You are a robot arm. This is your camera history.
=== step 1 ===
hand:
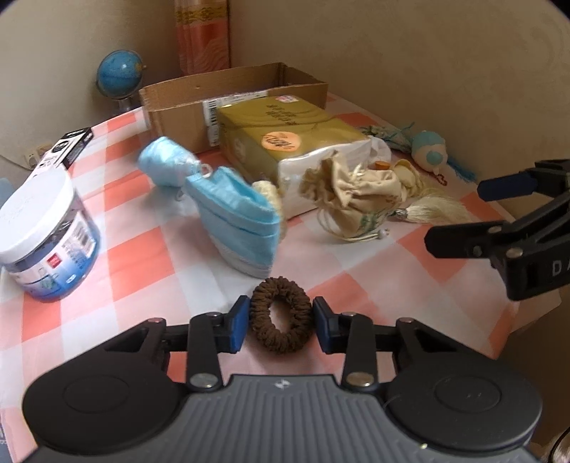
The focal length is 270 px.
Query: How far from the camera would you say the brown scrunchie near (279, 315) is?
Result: In camera coordinates, the brown scrunchie near (279, 315) has a depth of 0.158 m.
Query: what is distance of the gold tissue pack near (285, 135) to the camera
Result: As far as I can tell, the gold tissue pack near (285, 135) is 0.199 m from the camera.
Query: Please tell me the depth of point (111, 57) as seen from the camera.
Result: Point (111, 57) lies at roughly 0.674 m from the camera.
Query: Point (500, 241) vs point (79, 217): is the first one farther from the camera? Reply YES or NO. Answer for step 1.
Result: NO
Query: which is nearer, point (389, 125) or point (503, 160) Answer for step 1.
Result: Of the two, point (389, 125) and point (503, 160), the one nearest the camera is point (503, 160).
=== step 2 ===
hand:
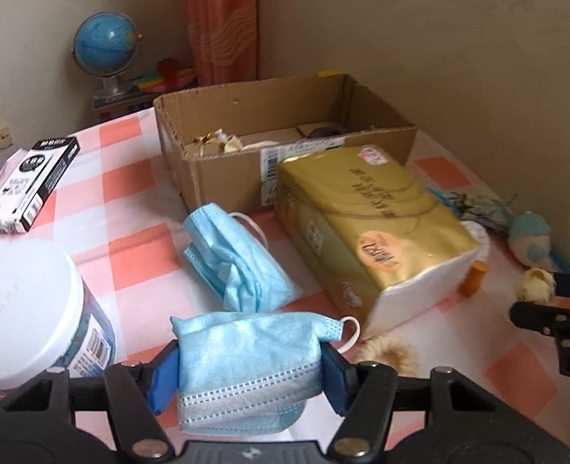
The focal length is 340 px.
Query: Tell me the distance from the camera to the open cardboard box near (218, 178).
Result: The estimated depth of the open cardboard box near (218, 178) from the camera is 0.251 m.
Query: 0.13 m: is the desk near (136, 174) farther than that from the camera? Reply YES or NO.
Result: YES
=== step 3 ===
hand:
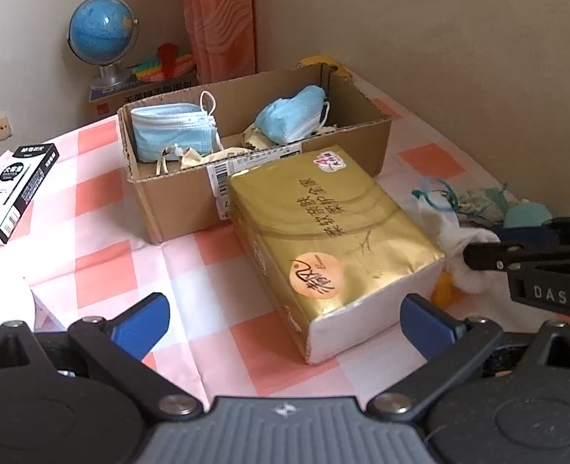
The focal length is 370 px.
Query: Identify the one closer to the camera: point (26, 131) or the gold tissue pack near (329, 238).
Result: Of point (26, 131) and the gold tissue pack near (329, 238), the shallower in depth is the gold tissue pack near (329, 238).
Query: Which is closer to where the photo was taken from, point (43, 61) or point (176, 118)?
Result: For point (43, 61) versus point (176, 118), closer to the camera is point (176, 118).
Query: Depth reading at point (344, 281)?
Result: The distance between the lens and point (344, 281) is 0.194 m.
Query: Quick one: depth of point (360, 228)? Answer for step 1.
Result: Point (360, 228) lies at roughly 0.190 m from the camera.
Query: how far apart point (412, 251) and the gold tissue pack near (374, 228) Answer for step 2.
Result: Measured point to point, point (412, 251) and the gold tissue pack near (374, 228) are 0.028 m apart.
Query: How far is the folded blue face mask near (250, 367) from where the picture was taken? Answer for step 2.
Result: Seen from the camera, the folded blue face mask near (250, 367) lies at a depth of 0.120 m.
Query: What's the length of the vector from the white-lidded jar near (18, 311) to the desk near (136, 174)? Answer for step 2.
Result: In the real scene, the white-lidded jar near (18, 311) and the desk near (136, 174) are separated by 0.221 m, point to point.
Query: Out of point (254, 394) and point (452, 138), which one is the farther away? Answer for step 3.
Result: Of point (254, 394) and point (452, 138), the one farther from the camera is point (452, 138).
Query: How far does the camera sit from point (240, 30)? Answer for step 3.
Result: From where the picture was taken, point (240, 30) is about 0.797 m away.
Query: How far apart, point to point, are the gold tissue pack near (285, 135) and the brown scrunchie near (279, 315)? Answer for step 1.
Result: The real-world distance between the gold tissue pack near (285, 135) and the brown scrunchie near (279, 315) is approximately 0.135 m.
